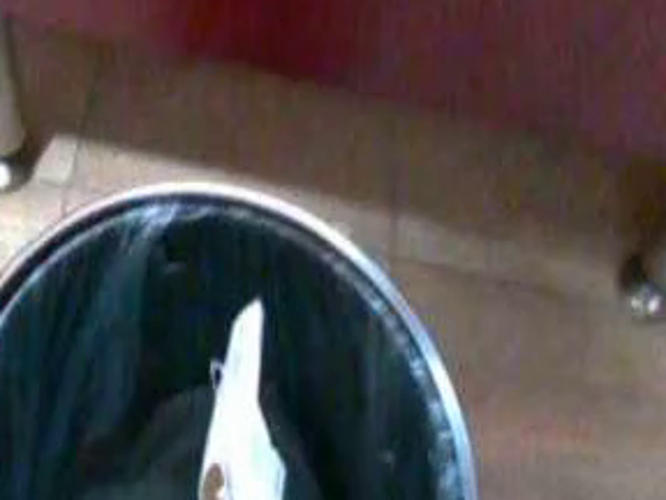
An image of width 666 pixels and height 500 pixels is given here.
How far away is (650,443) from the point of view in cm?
72.4

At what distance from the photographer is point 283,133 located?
787 mm

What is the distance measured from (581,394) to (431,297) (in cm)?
14.6

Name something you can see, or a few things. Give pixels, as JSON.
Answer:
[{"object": "white flat packet", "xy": [241, 420]}, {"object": "trash bin", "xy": [428, 420]}]

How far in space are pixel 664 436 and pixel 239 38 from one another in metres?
0.48

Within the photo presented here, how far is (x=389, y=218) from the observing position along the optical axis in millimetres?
769

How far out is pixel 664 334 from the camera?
783mm

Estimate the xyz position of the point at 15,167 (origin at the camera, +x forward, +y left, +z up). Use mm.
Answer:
(678, 300, 59)

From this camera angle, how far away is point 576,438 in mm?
707

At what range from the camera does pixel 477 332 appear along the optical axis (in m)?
0.73

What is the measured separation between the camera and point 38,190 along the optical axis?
69.1 cm

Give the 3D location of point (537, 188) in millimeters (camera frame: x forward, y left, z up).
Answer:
(829, -204, 46)

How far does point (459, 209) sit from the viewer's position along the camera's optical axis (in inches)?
31.23
